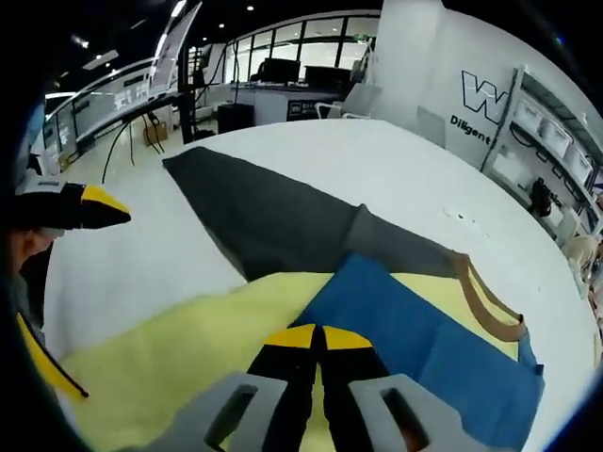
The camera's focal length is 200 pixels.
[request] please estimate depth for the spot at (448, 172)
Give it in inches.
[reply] 16.0 in
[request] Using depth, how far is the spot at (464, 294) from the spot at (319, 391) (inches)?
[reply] 6.1 in
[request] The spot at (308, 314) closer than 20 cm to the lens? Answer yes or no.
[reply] Yes
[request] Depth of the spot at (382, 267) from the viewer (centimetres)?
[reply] 15.7 cm
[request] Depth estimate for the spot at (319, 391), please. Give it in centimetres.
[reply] 8.9 cm
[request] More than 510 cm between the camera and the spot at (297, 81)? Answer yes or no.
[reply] No
